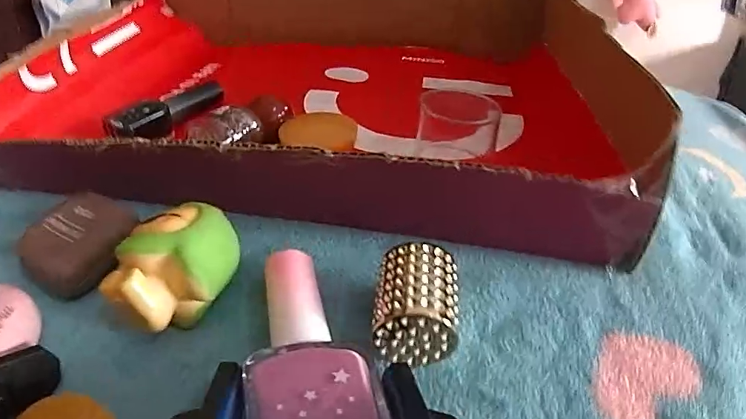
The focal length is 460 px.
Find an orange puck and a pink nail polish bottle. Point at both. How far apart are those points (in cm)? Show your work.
Orange puck: pixel (320, 129), depth ~ 20.7 cm
Pink nail polish bottle: pixel (316, 417), depth ~ 10.2 cm
Offset across the image ~ 9.9 cm
Depth offset = 20.7 - 10.2 = 10.5 cm
Total distance = sqrt(offset across the image**2 + depth offset**2) = sqrt(9.9**2 + 10.5**2) = 14.4 cm
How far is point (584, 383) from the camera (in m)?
0.119
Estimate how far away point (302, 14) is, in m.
0.358
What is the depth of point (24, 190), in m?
0.226
